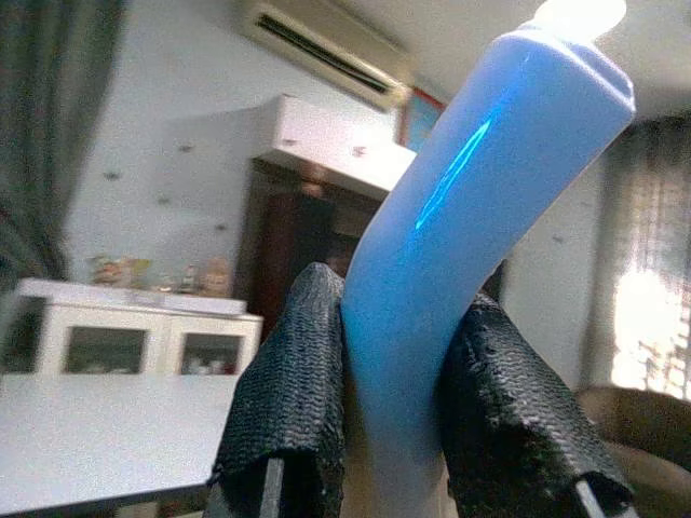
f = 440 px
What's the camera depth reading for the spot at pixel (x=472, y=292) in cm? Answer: 7.2 cm.
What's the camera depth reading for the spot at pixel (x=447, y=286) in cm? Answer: 7.0 cm.
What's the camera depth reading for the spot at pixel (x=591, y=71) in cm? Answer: 6.5 cm.
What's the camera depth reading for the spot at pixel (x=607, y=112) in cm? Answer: 6.7 cm.
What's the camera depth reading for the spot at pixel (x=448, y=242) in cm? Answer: 6.9 cm.
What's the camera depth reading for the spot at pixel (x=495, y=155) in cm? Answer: 6.7 cm.
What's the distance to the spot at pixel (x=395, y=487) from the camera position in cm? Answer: 8.0 cm.
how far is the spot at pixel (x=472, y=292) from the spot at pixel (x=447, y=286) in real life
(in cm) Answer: 0.5 cm.
